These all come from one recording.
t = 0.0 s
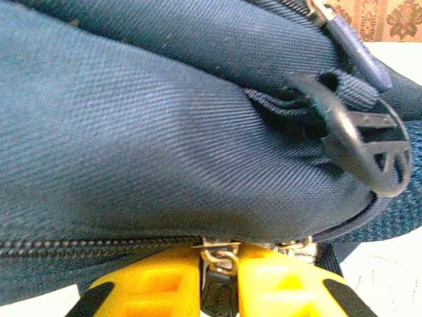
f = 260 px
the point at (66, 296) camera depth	20 centimetres
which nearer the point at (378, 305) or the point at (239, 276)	the point at (239, 276)
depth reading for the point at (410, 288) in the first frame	15 centimetres
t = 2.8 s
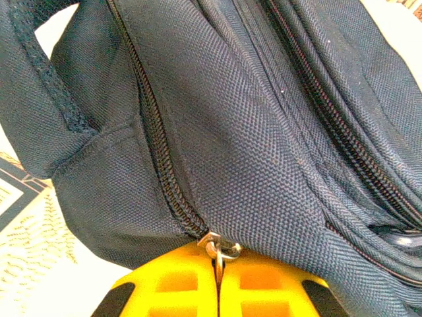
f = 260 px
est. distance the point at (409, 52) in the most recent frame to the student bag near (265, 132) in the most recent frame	60 centimetres
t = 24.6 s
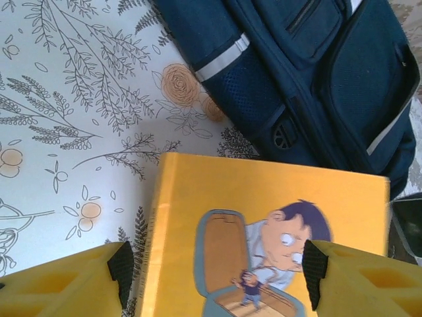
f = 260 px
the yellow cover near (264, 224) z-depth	16 centimetres
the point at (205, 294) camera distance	15 centimetres
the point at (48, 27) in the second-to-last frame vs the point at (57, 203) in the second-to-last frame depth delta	10 centimetres
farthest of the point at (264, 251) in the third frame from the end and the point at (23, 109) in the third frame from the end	the point at (264, 251) in the third frame from the end
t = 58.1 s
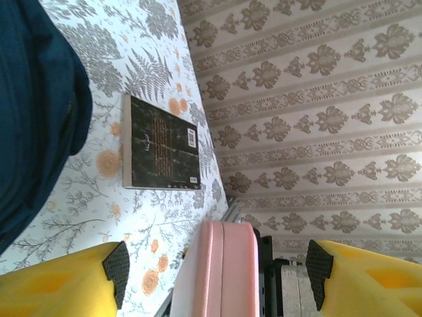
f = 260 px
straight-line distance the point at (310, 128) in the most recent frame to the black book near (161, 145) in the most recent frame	39 centimetres
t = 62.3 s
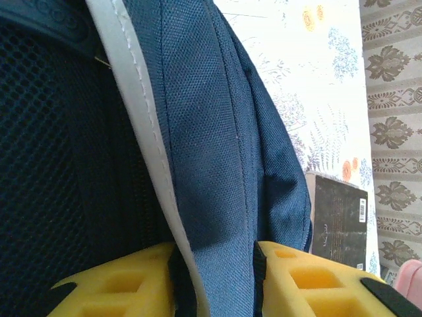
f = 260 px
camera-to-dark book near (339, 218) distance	36 centimetres
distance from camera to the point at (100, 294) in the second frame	20 centimetres
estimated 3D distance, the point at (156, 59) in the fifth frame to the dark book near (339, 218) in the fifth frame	36 centimetres
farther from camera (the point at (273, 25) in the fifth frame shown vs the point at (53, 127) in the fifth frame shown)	the point at (273, 25) in the fifth frame shown
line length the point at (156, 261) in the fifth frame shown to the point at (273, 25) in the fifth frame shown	27 centimetres
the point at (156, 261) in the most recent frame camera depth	7 centimetres
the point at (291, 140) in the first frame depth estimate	7 centimetres
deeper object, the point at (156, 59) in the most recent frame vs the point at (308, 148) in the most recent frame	the point at (308, 148) in the most recent frame
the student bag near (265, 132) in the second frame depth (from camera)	7 centimetres
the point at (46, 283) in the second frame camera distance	20 centimetres
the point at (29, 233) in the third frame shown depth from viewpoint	16 centimetres
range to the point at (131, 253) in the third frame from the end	9 centimetres
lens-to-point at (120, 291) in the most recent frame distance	7 centimetres
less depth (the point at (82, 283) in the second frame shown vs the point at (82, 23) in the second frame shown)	the point at (82, 23) in the second frame shown
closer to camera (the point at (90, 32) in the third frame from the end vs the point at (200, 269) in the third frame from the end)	the point at (200, 269) in the third frame from the end
